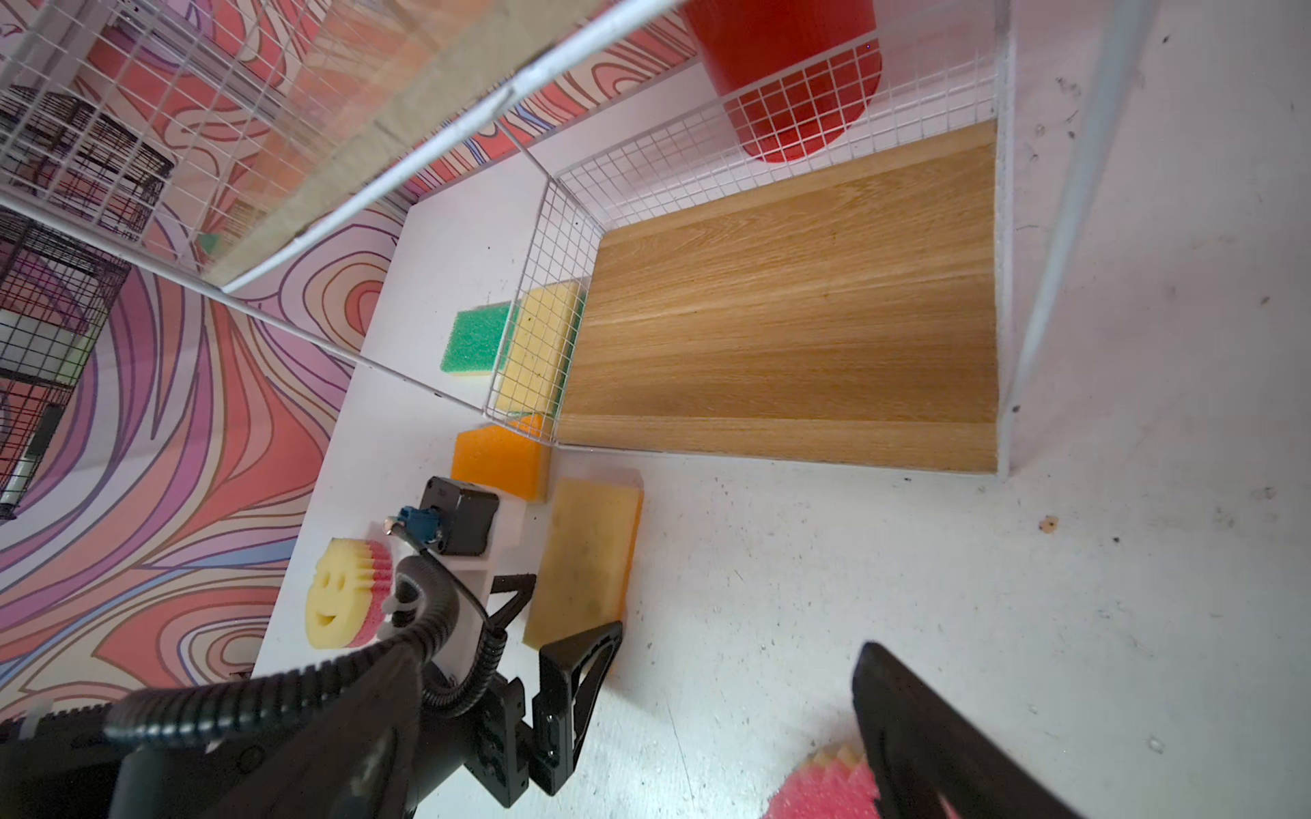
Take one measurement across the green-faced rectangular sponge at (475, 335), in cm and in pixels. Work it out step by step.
Real size ≈ 7.3 cm
Endpoints: (465, 374), (483, 306)
Size in the image = √((483 − 465)² + (374 − 306)²) = 70 px
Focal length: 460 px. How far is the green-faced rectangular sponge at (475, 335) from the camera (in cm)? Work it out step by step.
Depth = focal length × real size / size in the image = 460 × 7.3 / 70 = 48.0 cm
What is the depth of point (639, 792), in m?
0.271
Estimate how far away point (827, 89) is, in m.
0.296
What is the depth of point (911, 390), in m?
0.239
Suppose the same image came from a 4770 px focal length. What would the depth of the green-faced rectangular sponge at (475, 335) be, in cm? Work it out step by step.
Depth = focal length × real size / size in the image = 4770 × 7.3 / 70 = 497.4 cm
